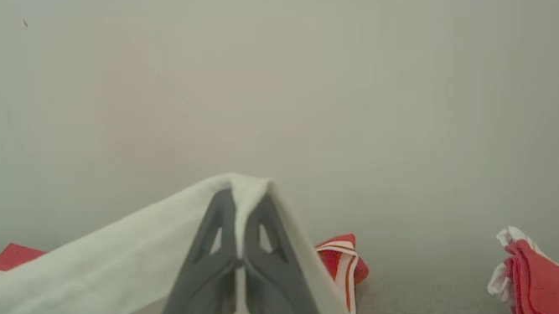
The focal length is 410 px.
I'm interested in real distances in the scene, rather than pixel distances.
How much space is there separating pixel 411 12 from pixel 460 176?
0.614 feet

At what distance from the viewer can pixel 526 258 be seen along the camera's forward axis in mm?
256

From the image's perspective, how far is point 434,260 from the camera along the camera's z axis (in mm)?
517

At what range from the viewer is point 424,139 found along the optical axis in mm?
470

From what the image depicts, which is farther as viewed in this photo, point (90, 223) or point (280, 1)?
point (90, 223)

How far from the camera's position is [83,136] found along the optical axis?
565mm

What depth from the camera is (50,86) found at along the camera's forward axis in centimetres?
54.7

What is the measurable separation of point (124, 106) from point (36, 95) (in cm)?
13.6

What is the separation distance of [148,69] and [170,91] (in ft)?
0.120

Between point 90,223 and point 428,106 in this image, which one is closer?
point 428,106

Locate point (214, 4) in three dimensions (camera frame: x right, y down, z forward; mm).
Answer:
(-72, -167, 465)

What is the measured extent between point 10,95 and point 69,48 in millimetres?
129

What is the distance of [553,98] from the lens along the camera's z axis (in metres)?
0.430

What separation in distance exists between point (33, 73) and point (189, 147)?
237 mm

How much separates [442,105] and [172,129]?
32.1 centimetres

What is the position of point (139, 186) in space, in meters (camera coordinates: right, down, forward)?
(-0.197, 0.041, 0.573)

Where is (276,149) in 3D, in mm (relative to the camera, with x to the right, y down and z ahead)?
(-4, -9, 511)

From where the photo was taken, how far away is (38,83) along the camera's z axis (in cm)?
54.8

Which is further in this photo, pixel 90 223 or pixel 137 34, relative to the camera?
pixel 90 223

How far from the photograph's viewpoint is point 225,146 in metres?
0.523

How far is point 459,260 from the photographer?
51.0 centimetres
